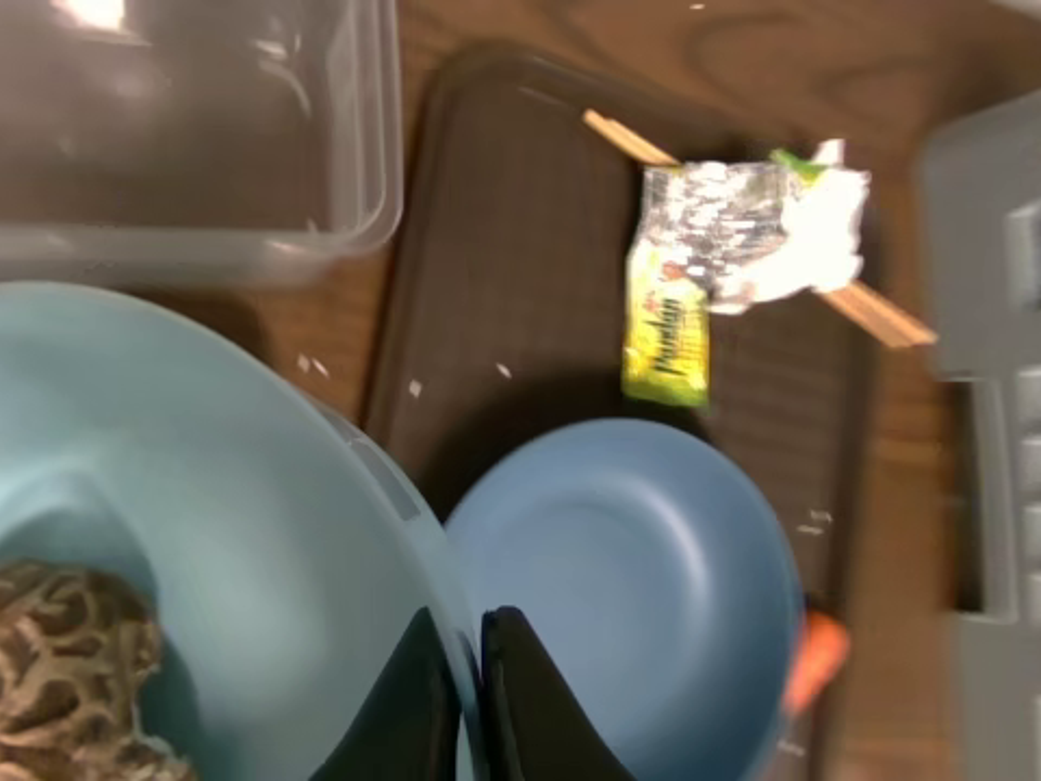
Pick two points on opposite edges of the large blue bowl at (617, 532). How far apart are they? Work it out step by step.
Real size ≈ 18.7 cm
Opposite edges: (519, 450), (782, 720)
Apparent size = √((782 − 519)² + (720 − 450)²) = 377 px
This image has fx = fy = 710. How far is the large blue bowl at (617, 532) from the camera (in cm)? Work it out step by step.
Depth = focal length × real size ÷ apparent size = 710 × 18.7 ÷ 377 = 35.2 cm
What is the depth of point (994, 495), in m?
0.427
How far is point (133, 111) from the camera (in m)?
0.312
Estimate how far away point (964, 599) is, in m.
0.453
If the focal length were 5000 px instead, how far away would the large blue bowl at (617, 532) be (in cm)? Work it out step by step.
Depth = focal length × real size ÷ apparent size = 5000 × 18.7 ÷ 377 = 248.0 cm
